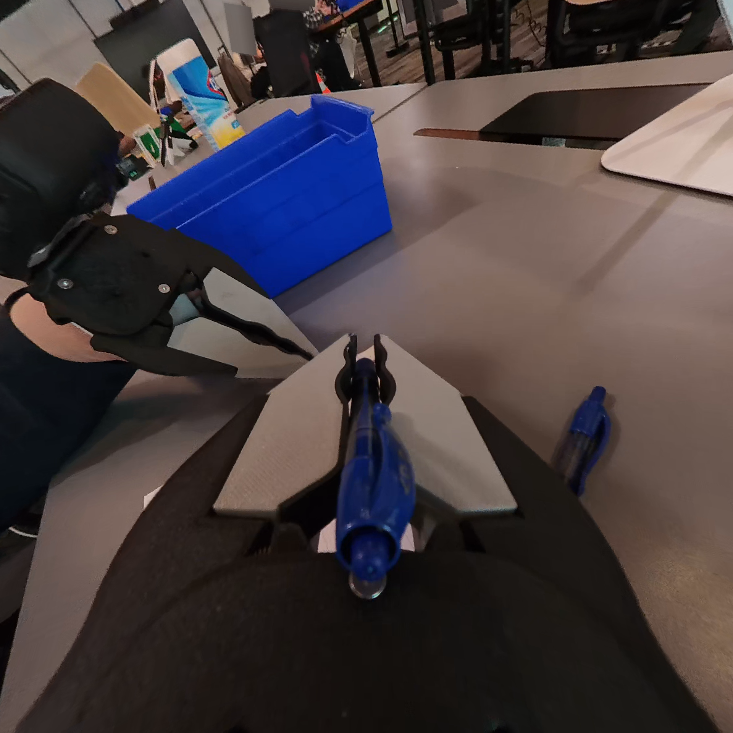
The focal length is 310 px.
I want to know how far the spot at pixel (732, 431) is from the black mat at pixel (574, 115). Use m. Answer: Close to 0.368 m.
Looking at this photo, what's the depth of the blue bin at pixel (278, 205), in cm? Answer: Approximately 26.1 cm.
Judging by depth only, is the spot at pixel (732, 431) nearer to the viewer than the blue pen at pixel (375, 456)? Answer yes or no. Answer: no
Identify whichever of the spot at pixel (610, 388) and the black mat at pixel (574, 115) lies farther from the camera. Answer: The black mat at pixel (574, 115) is further.
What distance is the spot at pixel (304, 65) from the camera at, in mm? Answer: Around 1734 mm.
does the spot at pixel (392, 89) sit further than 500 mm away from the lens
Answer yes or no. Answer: yes
